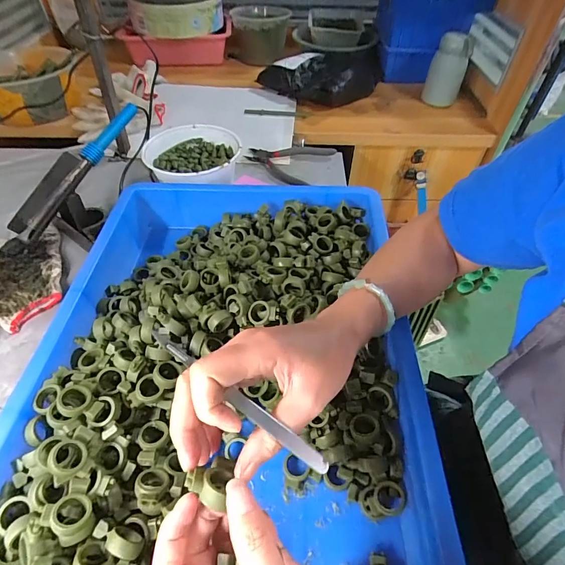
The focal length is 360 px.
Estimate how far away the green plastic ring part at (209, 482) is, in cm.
21.9
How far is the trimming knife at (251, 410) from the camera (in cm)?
22.6
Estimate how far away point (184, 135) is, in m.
0.624
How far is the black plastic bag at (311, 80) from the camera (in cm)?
93.2
